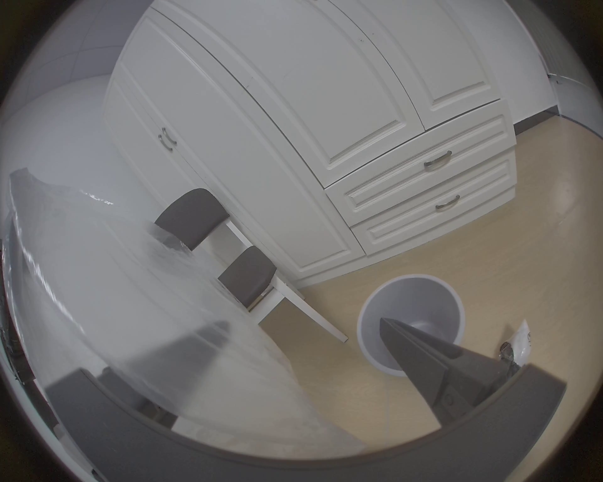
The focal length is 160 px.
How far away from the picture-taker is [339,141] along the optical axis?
460 mm

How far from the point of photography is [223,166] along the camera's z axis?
0.577 m

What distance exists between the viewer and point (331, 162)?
508mm

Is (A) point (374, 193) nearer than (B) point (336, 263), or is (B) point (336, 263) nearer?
(A) point (374, 193)

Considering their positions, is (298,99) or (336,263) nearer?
(298,99)

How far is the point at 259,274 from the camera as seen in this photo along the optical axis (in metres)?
0.396

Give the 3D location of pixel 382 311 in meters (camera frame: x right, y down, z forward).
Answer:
(0.217, 0.186, 0.387)

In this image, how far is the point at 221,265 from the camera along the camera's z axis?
0.974 m

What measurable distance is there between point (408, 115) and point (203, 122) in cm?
70.6

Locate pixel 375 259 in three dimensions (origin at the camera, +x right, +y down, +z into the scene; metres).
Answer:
(0.349, 0.082, 0.732)

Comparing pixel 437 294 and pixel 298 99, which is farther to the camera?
pixel 298 99

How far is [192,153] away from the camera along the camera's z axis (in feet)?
1.820

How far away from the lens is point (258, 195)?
2.082 ft

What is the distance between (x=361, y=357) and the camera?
0.471 meters

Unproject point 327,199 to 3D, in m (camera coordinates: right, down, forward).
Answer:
(0.094, -0.156, 0.590)

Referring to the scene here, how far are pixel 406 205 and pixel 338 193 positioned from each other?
0.264 meters

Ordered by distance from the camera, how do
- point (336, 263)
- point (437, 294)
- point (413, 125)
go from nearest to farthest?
point (437, 294)
point (413, 125)
point (336, 263)

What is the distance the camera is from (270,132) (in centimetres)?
47.4

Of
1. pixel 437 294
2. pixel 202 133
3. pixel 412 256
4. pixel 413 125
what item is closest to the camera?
pixel 437 294

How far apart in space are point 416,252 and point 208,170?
96.6 cm

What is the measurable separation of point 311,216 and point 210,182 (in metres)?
0.461

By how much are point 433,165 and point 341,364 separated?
2.480 feet

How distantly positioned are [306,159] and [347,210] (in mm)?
235
